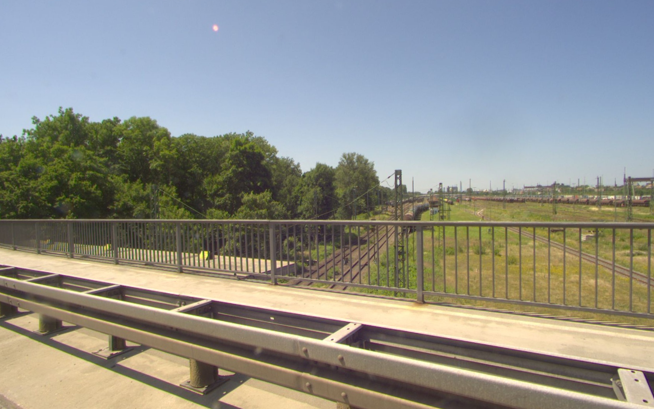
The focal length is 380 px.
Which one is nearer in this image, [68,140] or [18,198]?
[18,198]

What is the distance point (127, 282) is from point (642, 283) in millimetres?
52532

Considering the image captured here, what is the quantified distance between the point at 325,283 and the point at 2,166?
126 ft

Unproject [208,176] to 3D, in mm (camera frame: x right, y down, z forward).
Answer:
(-22326, -5066, 72094)

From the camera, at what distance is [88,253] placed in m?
9.37

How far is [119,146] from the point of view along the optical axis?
73307 millimetres

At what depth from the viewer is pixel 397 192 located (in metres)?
23.6

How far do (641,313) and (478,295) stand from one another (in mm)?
11990

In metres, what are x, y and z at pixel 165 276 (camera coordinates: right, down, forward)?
(-2.99, 1.29, 7.02)

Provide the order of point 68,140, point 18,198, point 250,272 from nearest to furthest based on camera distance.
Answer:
point 250,272
point 18,198
point 68,140

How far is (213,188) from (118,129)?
17628 mm

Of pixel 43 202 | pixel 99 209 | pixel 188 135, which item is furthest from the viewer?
pixel 188 135

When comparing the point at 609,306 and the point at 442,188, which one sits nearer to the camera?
the point at 609,306

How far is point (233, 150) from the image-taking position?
6911 cm

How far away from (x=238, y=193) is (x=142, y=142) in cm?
1726

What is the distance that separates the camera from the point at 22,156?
139 feet

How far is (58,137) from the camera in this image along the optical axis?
56700mm

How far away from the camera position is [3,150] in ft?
155

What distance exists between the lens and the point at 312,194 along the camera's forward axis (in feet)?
254

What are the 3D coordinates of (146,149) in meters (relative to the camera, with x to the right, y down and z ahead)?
(-28.35, -8.37, 59.90)

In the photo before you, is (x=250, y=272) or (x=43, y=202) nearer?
(x=250, y=272)

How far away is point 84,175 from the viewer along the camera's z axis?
142 feet

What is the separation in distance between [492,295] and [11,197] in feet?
153
